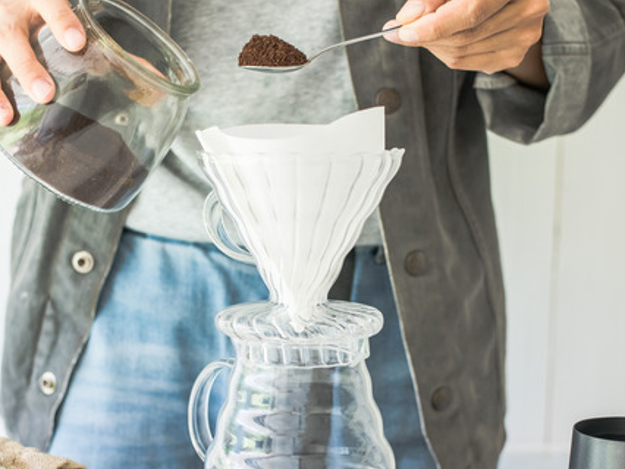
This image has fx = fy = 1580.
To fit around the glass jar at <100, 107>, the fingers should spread 0.101 m.
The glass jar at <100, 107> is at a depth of 0.848 m.
